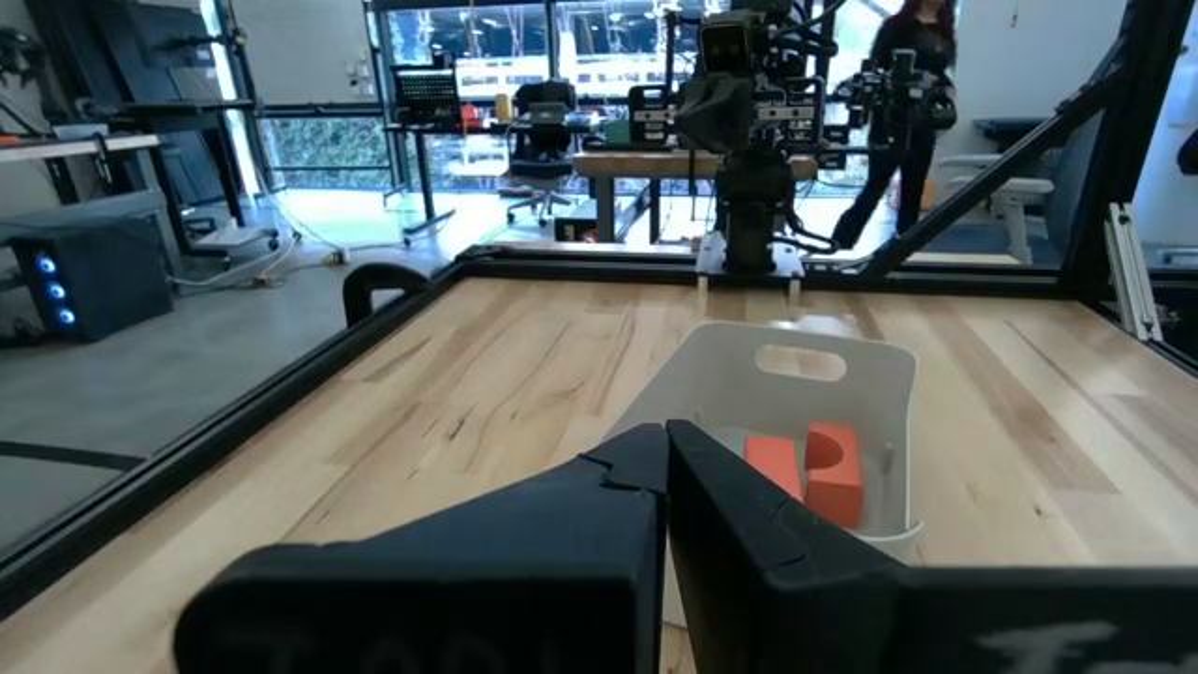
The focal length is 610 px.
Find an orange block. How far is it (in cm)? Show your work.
Position in the image: (833, 450)
Opposite edges: (807, 475), (860, 475)
Span in the image = 860 - 807 = 53 px
True span ~ 2.9 cm
Depth = focal length * true span / span in the image = 610 * 2.9 / 53 = 33.4 cm
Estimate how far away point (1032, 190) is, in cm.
157.3
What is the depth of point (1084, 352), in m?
0.550
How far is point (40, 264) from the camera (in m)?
2.631
